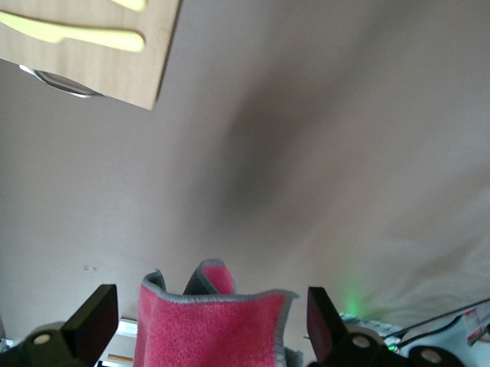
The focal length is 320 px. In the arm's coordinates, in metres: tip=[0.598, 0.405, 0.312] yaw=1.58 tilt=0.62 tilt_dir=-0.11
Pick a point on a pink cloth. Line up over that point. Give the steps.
Pink cloth: at (220, 331)
Where the gripper would land: (245, 56)
Offset right in the picture ≈ -0.001 m
Offset up in the picture ≈ -0.071 m
Picture right, in the arm's axes = (cos(yaw), sin(yaw)) = (cos(1.58), sin(1.58)) = (-0.009, 1.000)
Picture up, in the arm's axes = (-sin(yaw), cos(yaw)) = (-1.000, -0.009)
Move = offset right · picture right + offset up · picture up = -0.001 · (-0.009, 1.000) + (-0.071) · (-1.000, -0.009) = (0.071, 0.000) m
Target = tip + move = (0.598, 0.405) + (0.071, 0.000) = (0.669, 0.405) m
Length of the move = √(0.071² + 0.000²) = 0.071 m
Lined up before moving (within 0.02 m)? 0.071 ≥ 0.02, so no
